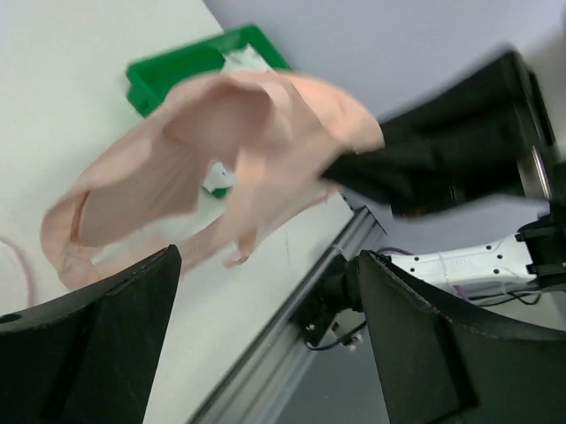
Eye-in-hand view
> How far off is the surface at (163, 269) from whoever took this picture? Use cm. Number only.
13.0
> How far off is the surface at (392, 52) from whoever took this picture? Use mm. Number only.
662
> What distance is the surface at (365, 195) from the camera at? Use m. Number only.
0.238
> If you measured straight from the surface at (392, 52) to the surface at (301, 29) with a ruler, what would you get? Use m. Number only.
0.201
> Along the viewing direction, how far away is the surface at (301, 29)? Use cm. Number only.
72.9
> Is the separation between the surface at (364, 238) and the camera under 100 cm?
Yep.
